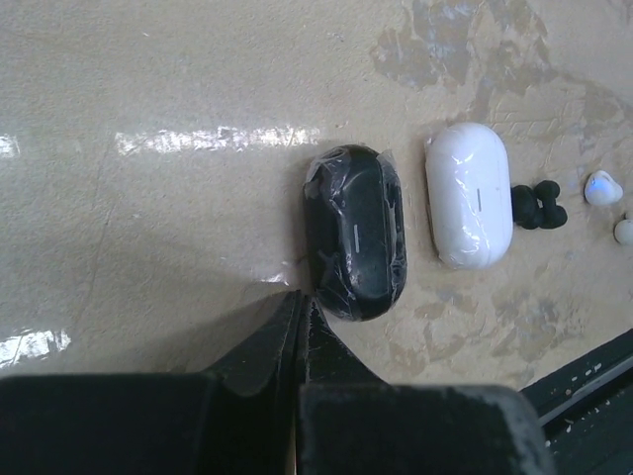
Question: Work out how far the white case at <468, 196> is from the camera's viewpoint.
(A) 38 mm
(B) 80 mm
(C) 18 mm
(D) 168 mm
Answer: D

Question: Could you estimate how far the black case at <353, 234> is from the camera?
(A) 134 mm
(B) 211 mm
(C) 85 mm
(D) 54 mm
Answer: A

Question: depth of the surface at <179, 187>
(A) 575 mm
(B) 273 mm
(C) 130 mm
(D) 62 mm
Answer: C

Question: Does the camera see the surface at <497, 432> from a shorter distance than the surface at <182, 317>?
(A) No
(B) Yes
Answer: B

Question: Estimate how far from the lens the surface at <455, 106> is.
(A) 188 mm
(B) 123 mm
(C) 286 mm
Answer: A

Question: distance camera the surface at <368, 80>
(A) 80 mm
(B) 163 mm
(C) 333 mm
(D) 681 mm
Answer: B

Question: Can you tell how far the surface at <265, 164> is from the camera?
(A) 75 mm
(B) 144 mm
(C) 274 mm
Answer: B

